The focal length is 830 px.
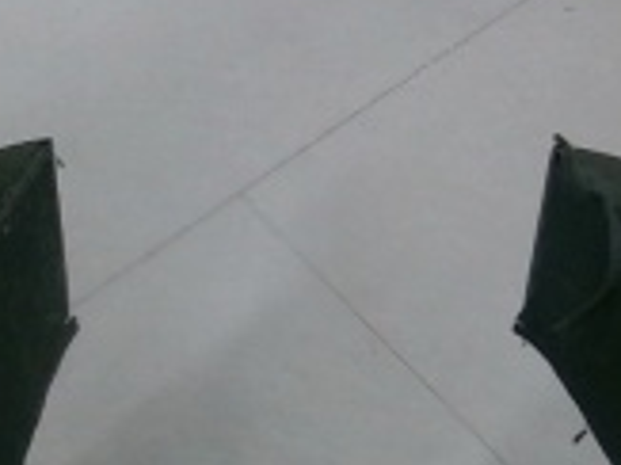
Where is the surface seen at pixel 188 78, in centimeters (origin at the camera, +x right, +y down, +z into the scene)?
(-2.6, -3.3, 17.7)

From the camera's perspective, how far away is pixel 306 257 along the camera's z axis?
15.8 cm

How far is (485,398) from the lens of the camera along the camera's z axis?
0.148 m

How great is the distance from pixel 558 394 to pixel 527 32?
0.288 feet

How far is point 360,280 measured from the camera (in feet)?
0.514

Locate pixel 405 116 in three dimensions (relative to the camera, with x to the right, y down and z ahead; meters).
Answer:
(0.020, -0.024, 0.179)

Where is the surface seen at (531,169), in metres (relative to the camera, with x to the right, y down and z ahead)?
(0.045, -0.013, 0.176)

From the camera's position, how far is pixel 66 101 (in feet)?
0.556

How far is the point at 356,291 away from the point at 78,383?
5.3 centimetres

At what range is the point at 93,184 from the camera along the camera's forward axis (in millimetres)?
160

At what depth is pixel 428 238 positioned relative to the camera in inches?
6.45

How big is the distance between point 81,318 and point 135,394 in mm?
18

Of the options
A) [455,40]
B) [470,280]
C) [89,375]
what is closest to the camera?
[89,375]

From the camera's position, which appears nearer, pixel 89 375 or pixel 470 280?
pixel 89 375

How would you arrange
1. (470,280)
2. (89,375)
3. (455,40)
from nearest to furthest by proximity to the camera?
(89,375), (470,280), (455,40)

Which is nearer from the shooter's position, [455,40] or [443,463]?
[443,463]

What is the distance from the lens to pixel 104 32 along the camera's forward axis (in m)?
0.180

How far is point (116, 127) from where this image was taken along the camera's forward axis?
6.60 inches

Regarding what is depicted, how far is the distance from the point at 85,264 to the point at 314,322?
0.044 m

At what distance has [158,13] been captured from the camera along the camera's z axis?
0.185 meters

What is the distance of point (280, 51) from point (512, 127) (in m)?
0.052

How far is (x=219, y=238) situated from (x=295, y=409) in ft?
0.120
